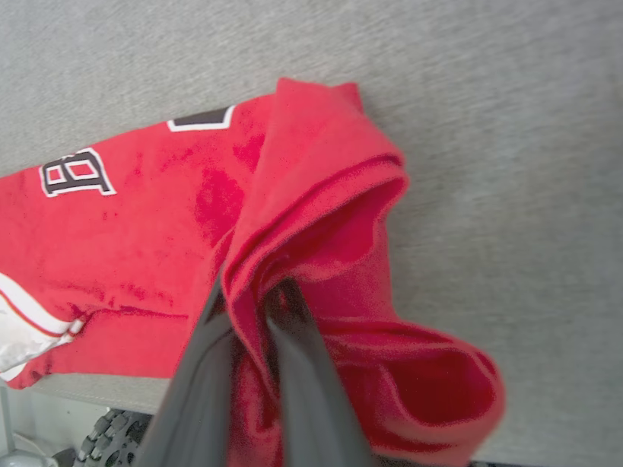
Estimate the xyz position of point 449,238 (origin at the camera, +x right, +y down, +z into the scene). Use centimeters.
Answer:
(5.0, 0.2, 14.4)

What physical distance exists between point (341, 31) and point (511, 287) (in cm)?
11.4

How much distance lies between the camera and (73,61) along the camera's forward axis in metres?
0.203

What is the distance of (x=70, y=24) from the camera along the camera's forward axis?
20.5 cm

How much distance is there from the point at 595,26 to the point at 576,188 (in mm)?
50

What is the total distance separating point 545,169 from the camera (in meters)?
0.133

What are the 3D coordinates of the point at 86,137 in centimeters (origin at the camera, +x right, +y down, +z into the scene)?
(-13.2, -5.7, 20.1)

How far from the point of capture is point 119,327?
0.665ft

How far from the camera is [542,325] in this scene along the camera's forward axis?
0.456 feet

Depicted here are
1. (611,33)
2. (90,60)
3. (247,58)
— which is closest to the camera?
(611,33)

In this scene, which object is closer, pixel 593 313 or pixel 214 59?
pixel 593 313

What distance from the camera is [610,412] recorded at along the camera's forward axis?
0.443 feet

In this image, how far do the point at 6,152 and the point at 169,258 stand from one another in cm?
17.3

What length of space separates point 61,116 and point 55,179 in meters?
0.040

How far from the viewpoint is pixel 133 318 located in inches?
7.79

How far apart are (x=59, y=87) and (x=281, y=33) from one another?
15.1 centimetres

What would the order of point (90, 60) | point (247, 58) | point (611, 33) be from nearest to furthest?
point (611, 33) < point (247, 58) < point (90, 60)

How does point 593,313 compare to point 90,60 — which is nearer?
point 593,313

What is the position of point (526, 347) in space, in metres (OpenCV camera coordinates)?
(0.076, 0.040, 0.141)

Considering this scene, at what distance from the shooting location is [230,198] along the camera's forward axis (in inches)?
6.56

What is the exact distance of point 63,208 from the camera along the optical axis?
0.207 metres

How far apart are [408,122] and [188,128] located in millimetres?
97

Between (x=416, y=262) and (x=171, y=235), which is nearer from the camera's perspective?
(x=416, y=262)
